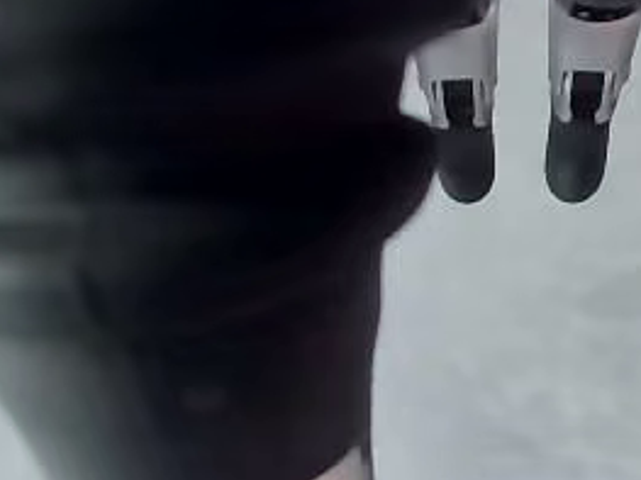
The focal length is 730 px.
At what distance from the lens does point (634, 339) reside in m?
0.207

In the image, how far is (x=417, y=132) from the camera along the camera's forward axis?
6.5 centimetres

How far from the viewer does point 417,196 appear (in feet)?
0.219

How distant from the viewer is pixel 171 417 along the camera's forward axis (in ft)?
0.188

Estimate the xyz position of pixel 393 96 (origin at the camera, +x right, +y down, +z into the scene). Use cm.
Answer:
(0.6, -1.1, 6.1)

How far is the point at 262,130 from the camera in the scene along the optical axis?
5.3cm

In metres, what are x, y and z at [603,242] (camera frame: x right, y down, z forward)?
(0.090, 0.000, 0.230)

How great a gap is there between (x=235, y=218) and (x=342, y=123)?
0.011 m

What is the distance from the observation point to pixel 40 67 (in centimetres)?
5.1

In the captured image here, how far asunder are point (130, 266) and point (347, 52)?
0.021 meters

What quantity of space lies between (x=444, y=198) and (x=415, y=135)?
18.6 cm

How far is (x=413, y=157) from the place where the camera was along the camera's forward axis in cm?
6.4

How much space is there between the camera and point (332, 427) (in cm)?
6.6

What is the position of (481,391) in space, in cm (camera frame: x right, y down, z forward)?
(4.5, 4.3, 20.5)

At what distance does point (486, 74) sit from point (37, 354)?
0.116 metres

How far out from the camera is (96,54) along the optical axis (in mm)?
50
